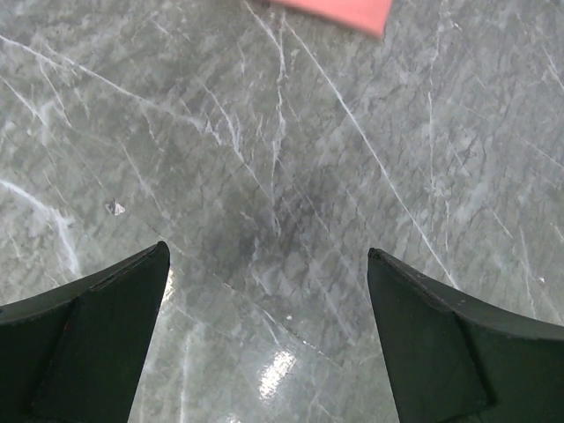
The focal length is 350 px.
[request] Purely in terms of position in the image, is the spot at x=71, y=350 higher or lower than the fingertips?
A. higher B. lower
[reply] B
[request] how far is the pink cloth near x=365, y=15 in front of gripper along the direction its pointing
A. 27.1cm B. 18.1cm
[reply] A
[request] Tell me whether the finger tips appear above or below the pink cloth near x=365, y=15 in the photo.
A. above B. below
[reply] B
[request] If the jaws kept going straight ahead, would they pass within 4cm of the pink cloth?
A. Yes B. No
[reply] B
